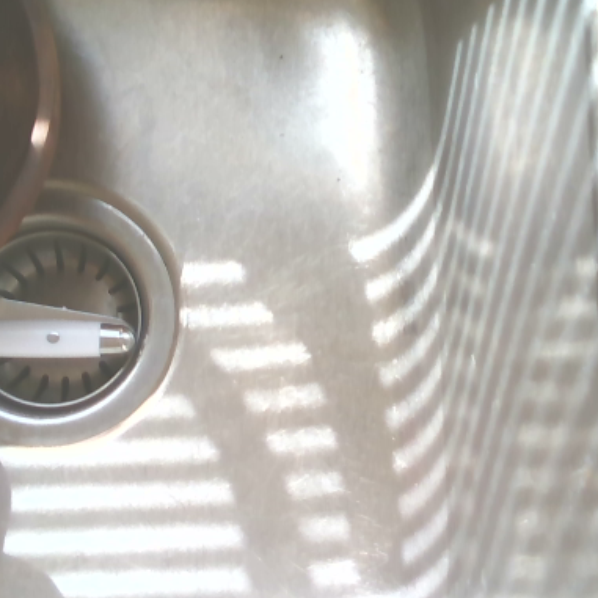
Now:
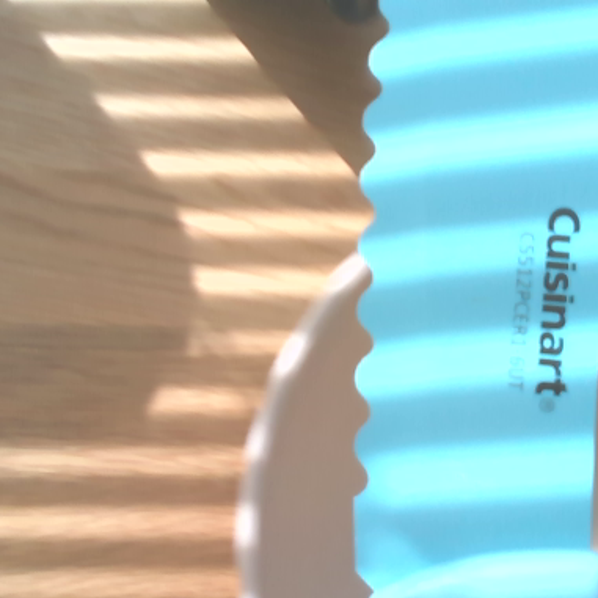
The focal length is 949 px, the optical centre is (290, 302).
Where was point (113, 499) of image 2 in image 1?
out of view
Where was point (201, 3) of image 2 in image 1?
out of view
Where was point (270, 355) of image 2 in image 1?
out of view
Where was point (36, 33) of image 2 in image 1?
out of view
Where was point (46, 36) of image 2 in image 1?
out of view
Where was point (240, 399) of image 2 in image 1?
out of view
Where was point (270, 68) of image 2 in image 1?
out of view
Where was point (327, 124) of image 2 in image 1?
out of view
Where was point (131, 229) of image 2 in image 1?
out of view
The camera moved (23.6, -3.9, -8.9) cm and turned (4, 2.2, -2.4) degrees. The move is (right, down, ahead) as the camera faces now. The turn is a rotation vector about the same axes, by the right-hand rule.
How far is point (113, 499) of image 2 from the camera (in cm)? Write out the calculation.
Match in image 1: out of view, so can't triangulate
Estimated depth: about 31.4 cm
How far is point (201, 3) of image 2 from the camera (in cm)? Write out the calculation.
Match in image 1: out of view, so can't triangulate
Estimated depth: about 33.0 cm
